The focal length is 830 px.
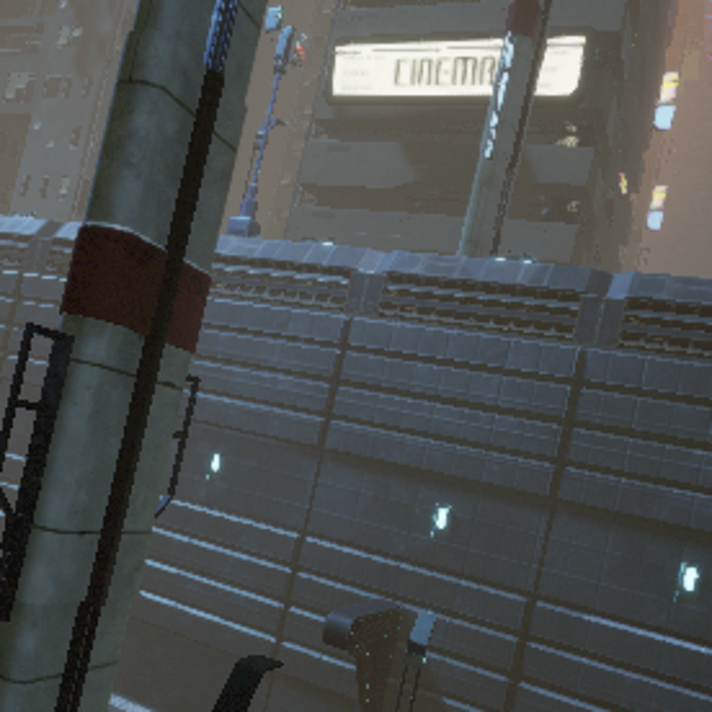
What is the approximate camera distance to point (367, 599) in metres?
20.7

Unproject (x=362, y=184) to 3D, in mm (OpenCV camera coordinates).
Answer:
(19, -7168, 36194)

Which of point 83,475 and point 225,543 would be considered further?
point 225,543

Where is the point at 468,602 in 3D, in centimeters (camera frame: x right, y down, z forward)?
(257, 596, 1988)

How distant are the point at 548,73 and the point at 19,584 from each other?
3024 centimetres

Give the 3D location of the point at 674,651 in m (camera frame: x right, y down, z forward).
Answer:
(6.67, 6.39, 18.29)

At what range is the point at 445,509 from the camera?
20.6 metres

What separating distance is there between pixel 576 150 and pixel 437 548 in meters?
18.8

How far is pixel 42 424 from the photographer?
30.0 ft

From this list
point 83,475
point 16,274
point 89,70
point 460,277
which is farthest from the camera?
point 89,70

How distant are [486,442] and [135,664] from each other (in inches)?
469

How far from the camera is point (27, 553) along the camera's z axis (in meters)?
9.13

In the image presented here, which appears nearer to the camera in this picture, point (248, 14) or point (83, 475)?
point (83, 475)

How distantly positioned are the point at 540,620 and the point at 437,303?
8.23 meters

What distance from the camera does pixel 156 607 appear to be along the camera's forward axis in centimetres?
2266

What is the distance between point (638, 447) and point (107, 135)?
1405cm

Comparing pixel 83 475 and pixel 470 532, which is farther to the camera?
pixel 470 532

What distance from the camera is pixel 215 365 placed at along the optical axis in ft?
77.4

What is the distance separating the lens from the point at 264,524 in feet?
72.6

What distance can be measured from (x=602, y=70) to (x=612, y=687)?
23725 millimetres

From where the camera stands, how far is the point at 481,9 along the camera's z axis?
1413 inches

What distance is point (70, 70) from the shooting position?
47087mm

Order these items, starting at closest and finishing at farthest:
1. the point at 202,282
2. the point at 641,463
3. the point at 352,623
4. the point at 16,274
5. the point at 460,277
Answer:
the point at 202,282
the point at 352,623
the point at 641,463
the point at 460,277
the point at 16,274
